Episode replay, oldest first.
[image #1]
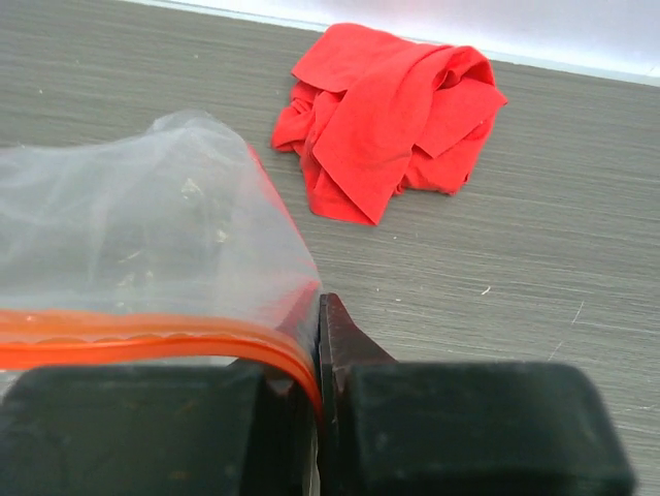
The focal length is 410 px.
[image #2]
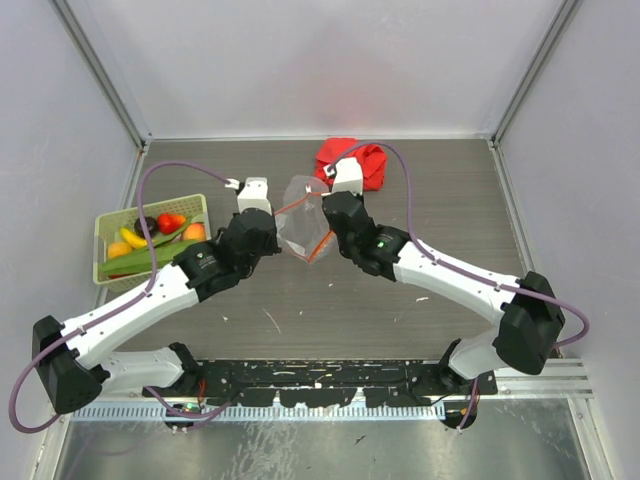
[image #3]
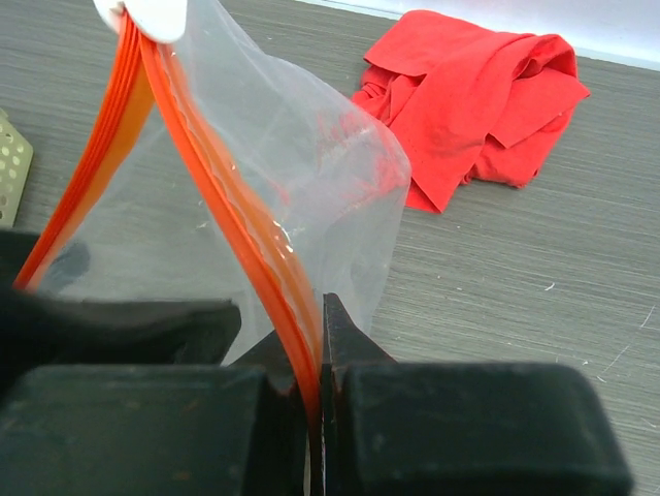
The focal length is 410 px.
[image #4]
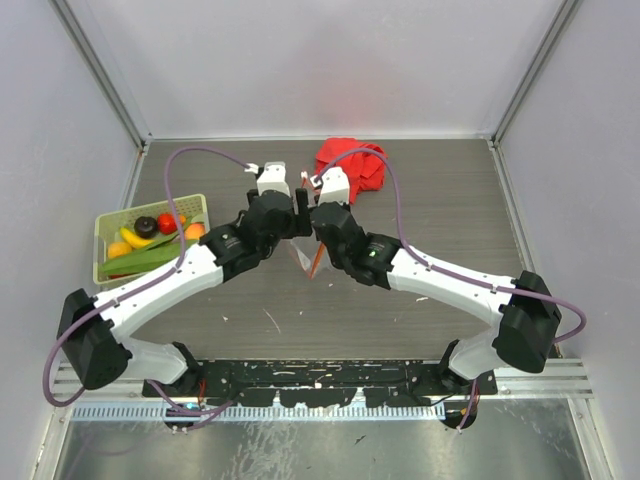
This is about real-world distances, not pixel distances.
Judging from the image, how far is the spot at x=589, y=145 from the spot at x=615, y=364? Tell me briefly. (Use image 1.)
Around 249 mm.

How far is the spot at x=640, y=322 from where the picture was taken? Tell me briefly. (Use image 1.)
Close to 390 mm.

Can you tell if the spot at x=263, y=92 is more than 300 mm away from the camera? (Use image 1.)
yes

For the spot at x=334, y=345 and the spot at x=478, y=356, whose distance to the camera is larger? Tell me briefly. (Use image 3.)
The spot at x=478, y=356 is further.

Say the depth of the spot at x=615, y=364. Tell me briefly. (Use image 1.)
The camera is 374 mm from the spot at x=615, y=364.

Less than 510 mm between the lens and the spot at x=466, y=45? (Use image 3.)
yes

